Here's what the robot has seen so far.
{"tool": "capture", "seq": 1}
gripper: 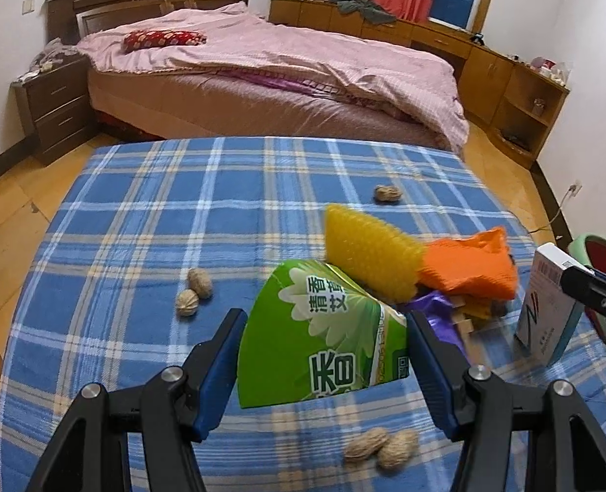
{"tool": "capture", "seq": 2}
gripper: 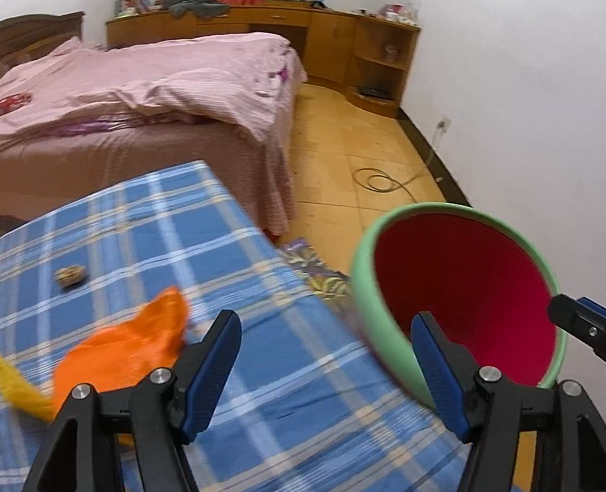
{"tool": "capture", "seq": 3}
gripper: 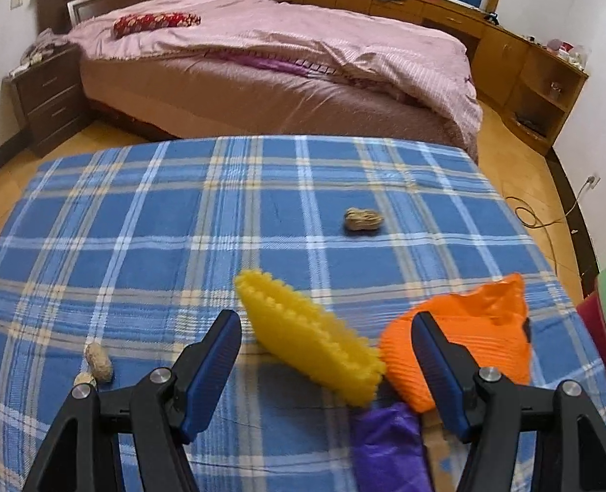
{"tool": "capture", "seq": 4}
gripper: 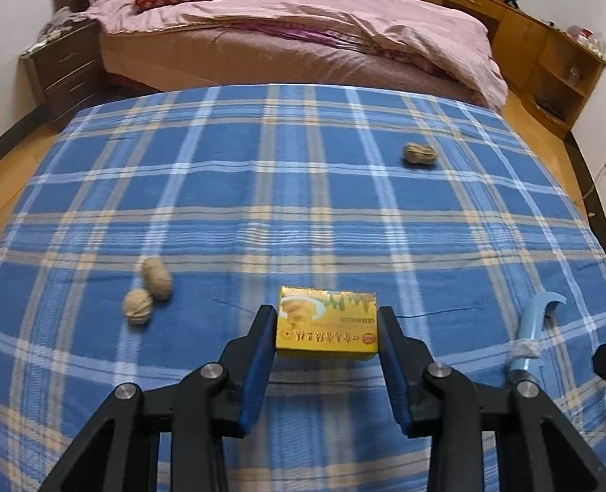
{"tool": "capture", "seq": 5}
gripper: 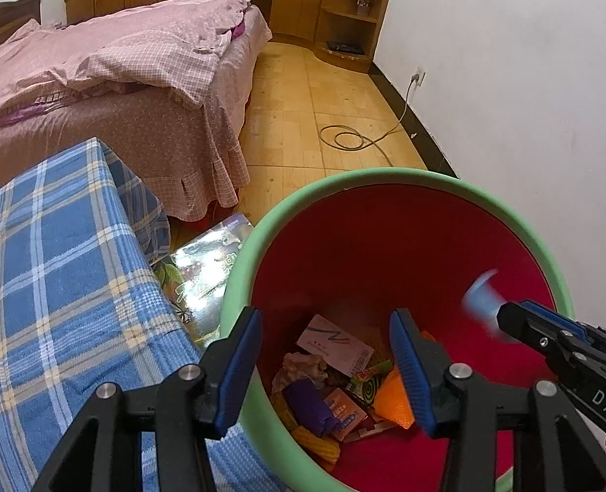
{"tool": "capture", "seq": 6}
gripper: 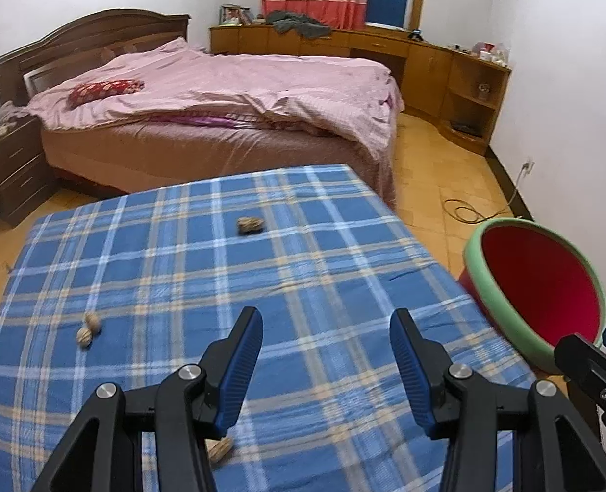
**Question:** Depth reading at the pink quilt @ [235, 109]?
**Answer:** 91.2 centimeters

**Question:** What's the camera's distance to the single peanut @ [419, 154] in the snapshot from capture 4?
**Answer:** 22.4 centimeters

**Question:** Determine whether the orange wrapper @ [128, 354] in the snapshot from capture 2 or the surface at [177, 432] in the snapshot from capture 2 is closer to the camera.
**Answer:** the surface at [177, 432] in the snapshot from capture 2

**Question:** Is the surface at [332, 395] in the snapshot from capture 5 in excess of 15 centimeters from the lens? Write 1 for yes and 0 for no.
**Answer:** 1

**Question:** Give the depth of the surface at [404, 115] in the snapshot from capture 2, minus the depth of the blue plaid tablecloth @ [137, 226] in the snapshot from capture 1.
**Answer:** 179.4 centimeters

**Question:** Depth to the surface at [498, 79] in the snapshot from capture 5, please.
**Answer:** 74.5 centimeters

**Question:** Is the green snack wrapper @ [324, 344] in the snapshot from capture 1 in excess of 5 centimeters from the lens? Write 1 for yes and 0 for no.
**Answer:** 1

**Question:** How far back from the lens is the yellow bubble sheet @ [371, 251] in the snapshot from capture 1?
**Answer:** 20.4 centimeters

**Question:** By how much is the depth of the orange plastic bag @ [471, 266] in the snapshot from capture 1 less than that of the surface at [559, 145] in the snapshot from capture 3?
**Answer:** 133.4 centimeters

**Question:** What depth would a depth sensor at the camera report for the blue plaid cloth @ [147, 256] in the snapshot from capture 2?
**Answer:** 26.0 centimeters

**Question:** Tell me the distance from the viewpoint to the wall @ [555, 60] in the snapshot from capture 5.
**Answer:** 48.7 centimeters

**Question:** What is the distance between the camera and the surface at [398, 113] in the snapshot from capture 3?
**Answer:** 67.1 centimeters

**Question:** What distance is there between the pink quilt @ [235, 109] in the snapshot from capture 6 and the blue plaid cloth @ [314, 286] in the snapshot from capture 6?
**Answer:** 81.8 centimeters

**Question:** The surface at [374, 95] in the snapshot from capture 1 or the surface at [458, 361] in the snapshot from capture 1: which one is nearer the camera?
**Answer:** the surface at [458, 361] in the snapshot from capture 1

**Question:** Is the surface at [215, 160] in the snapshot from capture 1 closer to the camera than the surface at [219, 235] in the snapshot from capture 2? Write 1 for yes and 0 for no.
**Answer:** 0

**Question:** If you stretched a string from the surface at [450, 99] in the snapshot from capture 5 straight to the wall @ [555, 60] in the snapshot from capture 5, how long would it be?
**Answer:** 58.2 centimeters

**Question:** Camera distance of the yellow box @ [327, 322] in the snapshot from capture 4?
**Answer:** 11.3 centimeters

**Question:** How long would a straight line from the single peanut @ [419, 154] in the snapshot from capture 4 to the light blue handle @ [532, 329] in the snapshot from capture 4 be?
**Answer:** 15.9 centimeters

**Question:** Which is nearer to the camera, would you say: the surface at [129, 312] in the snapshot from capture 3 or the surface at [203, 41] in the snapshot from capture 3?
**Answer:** the surface at [129, 312] in the snapshot from capture 3

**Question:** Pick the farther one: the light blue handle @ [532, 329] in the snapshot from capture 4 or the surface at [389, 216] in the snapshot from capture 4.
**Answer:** the surface at [389, 216] in the snapshot from capture 4

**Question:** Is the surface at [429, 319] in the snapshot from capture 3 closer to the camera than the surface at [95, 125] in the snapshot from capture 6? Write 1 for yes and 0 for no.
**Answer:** 1

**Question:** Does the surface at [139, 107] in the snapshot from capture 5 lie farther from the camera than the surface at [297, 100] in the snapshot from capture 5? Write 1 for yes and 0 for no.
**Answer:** 0

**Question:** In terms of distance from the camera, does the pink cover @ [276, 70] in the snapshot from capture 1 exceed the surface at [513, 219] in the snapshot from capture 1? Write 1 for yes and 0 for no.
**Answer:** 1

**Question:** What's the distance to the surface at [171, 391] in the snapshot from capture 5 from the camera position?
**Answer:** 6.9 centimeters

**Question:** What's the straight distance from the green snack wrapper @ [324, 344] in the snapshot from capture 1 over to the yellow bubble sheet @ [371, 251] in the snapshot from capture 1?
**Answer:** 11.6 centimeters

